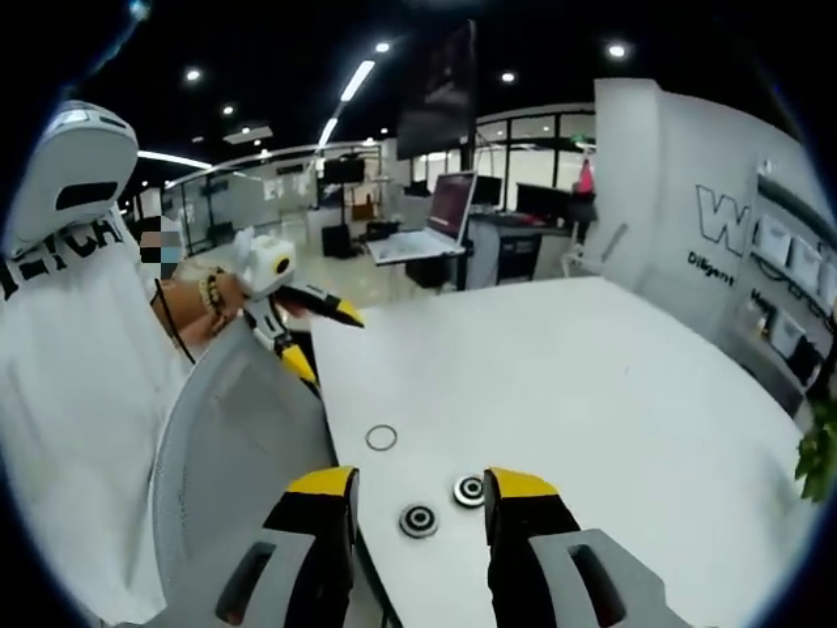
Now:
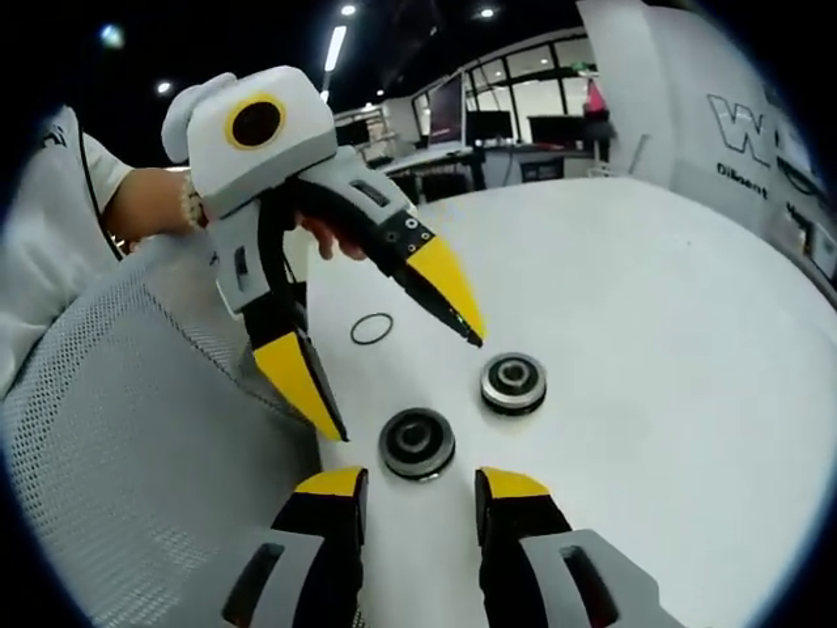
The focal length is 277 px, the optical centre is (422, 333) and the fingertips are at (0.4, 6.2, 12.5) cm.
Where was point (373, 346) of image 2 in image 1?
[384, 453]
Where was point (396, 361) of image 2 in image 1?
[403, 466]
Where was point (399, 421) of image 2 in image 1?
[412, 509]
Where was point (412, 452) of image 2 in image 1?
[419, 525]
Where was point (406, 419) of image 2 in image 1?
[415, 508]
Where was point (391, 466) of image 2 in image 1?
[406, 530]
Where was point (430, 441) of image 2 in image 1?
[429, 520]
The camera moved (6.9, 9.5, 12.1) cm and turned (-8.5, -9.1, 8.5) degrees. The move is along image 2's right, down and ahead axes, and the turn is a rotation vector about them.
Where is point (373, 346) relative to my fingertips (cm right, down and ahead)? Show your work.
Match in image 1: (384, 453)
Lens distortion: small
Without the rotation = (384, 453) rotated by (8.5, 9.1, -8.5) degrees = (443, 407)
Shift in x = 443 - 373 = 70 px
Pixels from centre = 443 - 422 = 21 px
Depth = (focal length * move right - pixels from centre * move ahead) / shift = (277 * 6.9 - 21 * 12.1) / 70 = (1911.3 - 254.1) / 70 = 1657.2 / 70 = 23.7 cm
Right of the camera = (x - centre x) * depth / focal length = (373 - 422) * 23.7 / 277 = -4.2 cm
Down from the camera = (y - centre y) * depth / focal length = (346 - 333) * 23.7 / 277 = 1.1 cm
From the fingertips = (right, down, depth) - fingertips = (-4.2, 1.1, 23.7) - (0.4, 6.2, 12.5) = (-4.6, -5.1, 11.2) cm
Would the fingertips close on that exact spot? no
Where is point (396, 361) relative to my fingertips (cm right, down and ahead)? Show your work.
Match in image 1: (403, 466)
Lens distortion: small
Without the rotation = (403, 466) rotated by (8.5, 9.1, -8.5) degrees = (463, 417)
Shift in x = 463 - 396 = 67 px
Pixels from centre = 463 - 422 = 41 px
Depth = (focal length * move right - pixels from centre * move ahead) / shift = (277 * 6.9 - 41 * 12.1) / 67 = (1911.3 - 496.1) / 67 = 1415.2 / 67 = 21.1 cm
Right of the camera = (x - centre x) * depth / focal length = (396 - 422) * 21.1 / 277 = -2.0 cm
Down from the camera = (y - centre y) * depth / focal length = (361 - 333) * 21.1 / 277 = 2.1 cm
From the fingertips = (right, down, depth) - fingertips = (-2.0, 2.1, 21.1) - (0.4, 6.2, 12.5) = (-2.4, -4.1, 8.6) cm
Would the fingertips close on that exact spot? no
